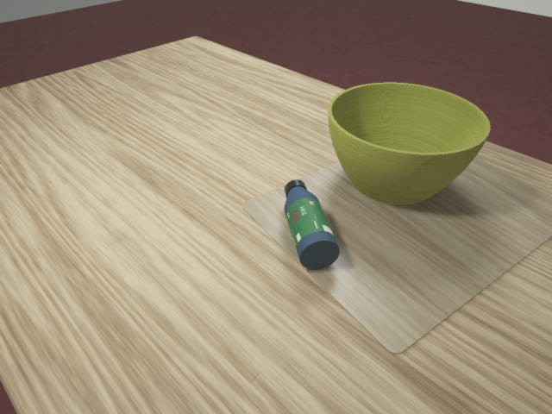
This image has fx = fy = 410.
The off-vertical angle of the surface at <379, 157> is 7 deg.
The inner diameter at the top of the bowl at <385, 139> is 7.8 inches.
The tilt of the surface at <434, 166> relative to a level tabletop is 80 deg.
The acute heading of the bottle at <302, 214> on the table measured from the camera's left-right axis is 80 deg.
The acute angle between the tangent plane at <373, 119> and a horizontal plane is 68 deg.
